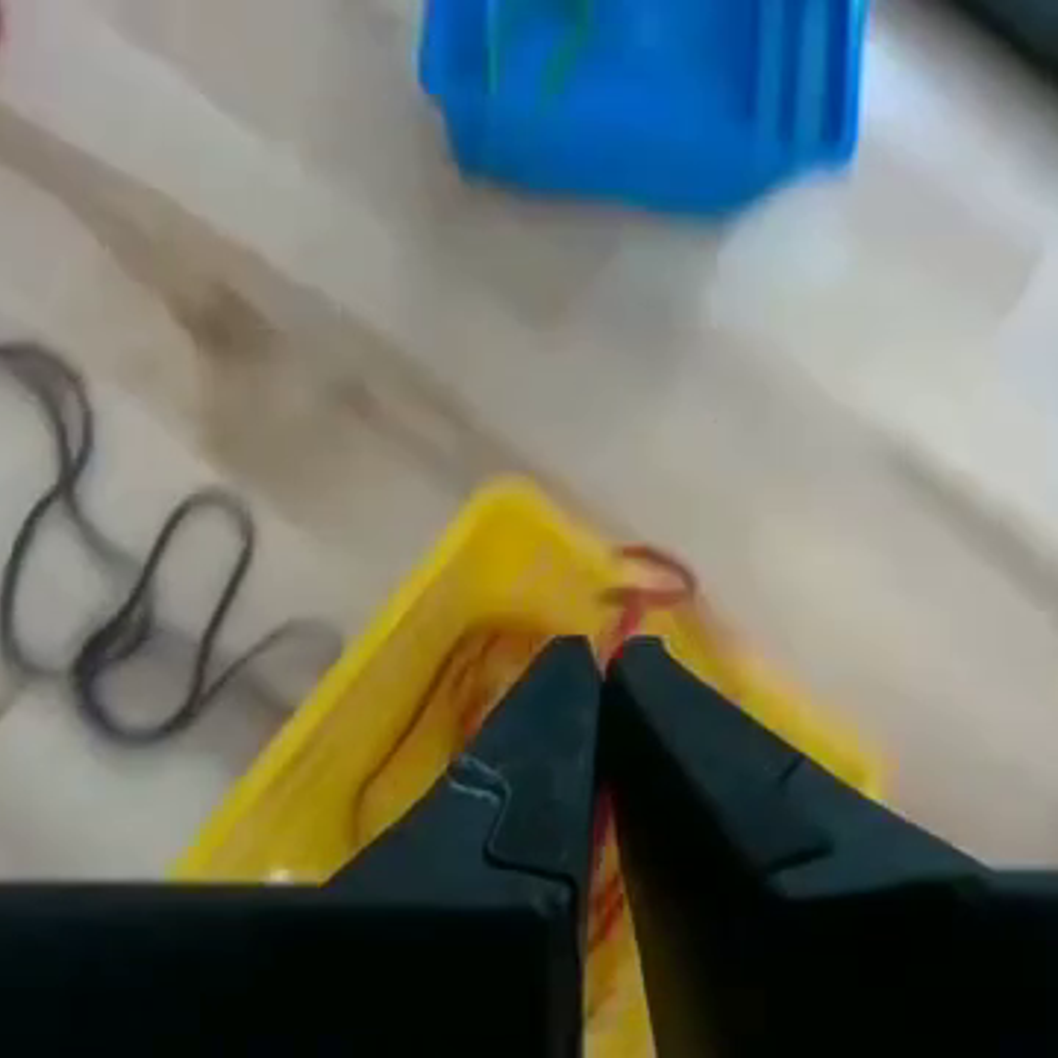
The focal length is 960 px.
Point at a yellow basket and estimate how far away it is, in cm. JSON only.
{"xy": [518, 568], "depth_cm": 23.4}
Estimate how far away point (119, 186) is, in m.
0.275
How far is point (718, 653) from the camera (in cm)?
27.1
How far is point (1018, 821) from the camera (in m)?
0.272
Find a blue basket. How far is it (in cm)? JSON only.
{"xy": [577, 77], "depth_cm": 30.0}
